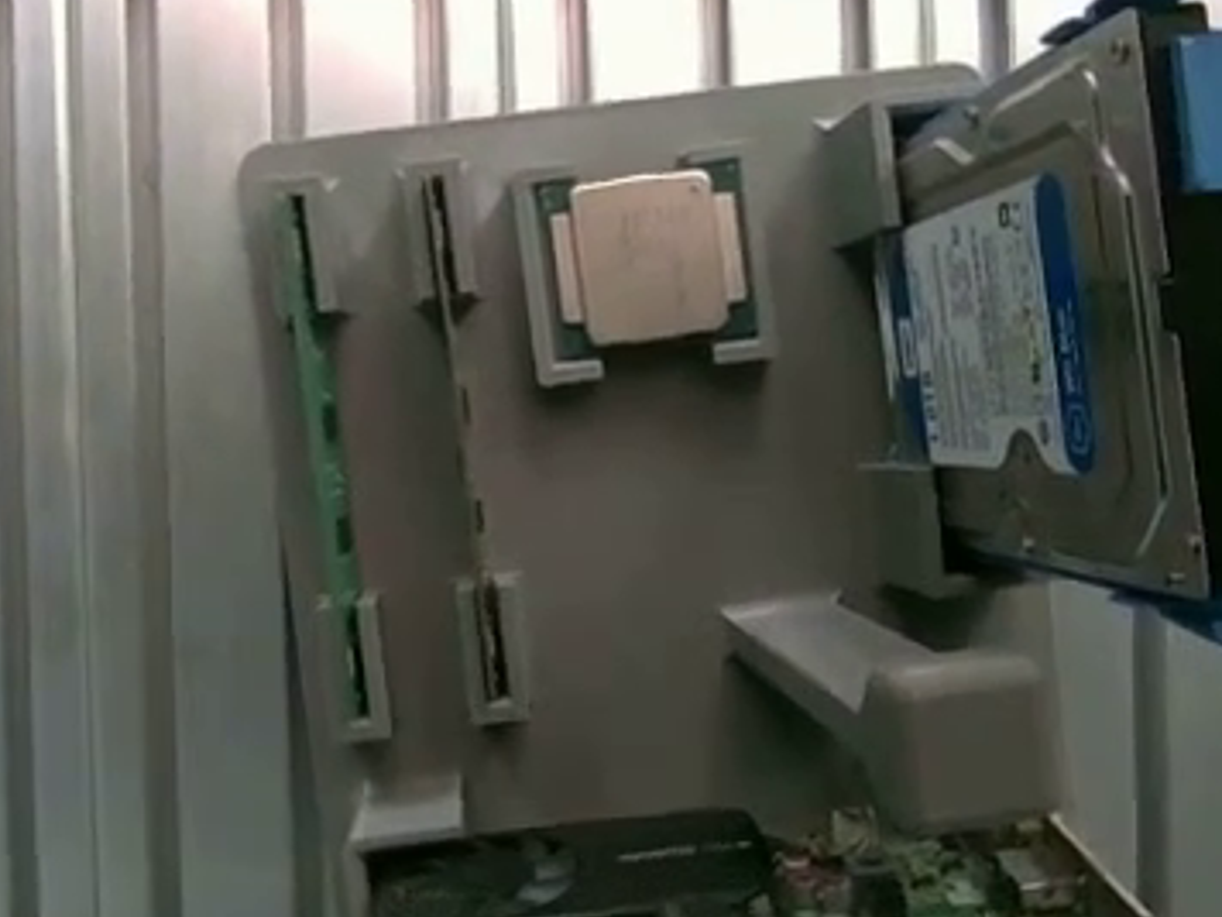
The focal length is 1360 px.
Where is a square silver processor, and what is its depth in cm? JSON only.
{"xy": [650, 245], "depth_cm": 35.6}
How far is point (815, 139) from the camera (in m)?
0.373
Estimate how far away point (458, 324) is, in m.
0.366
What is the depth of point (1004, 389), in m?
0.292
